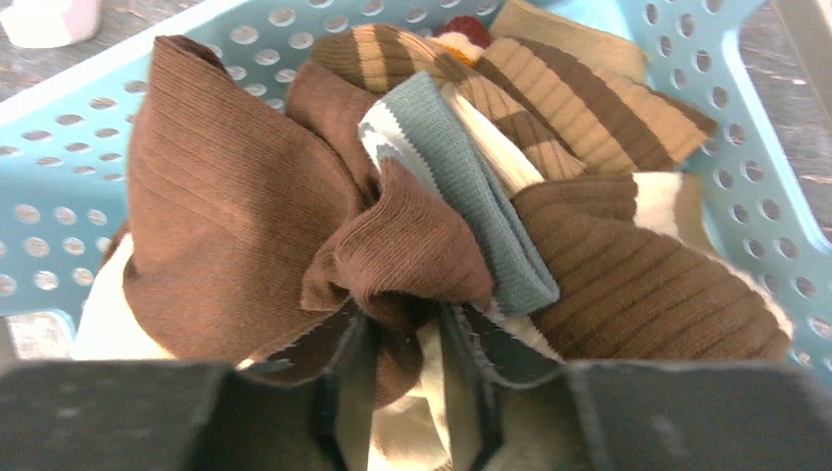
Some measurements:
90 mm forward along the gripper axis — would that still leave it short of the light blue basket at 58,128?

no

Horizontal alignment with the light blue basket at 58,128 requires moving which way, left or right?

left

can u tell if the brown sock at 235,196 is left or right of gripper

left

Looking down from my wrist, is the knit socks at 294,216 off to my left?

yes

